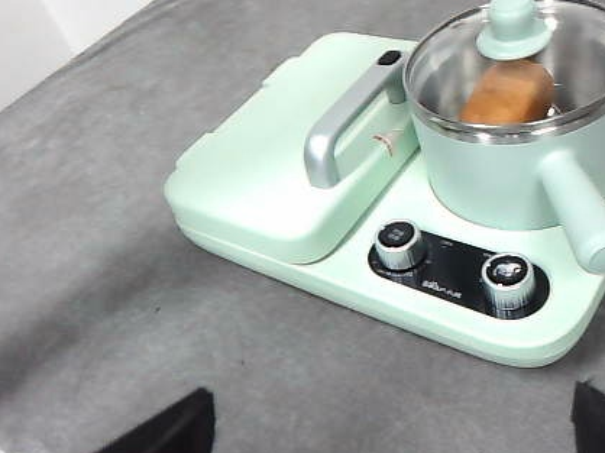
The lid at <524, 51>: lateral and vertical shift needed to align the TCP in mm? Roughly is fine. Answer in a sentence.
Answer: Getting the TCP in line with the lid at <524, 51> takes 86 mm to the right and 40 mm up.
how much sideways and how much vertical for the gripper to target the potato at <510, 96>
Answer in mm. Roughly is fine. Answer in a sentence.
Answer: In the wrist camera view, aligning the jaws with the potato at <510, 96> takes a move of 78 mm to the right and 11 mm up.
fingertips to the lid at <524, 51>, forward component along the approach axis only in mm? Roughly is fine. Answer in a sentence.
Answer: The forward offset of the lid at <524, 51> from the gripper's fingertips along the gripper's axis is 339 mm.
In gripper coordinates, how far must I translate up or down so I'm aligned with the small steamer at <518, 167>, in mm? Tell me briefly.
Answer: Move 29 mm down.
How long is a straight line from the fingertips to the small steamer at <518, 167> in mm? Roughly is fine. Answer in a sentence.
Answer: Measured from the fingertips, the small steamer at <518, 167> is 316 mm away.
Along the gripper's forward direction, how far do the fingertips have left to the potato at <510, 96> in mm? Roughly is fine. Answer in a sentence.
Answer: Projected onto the approach axis, the distance from the fingertips to the potato at <510, 96> comes to 337 mm.
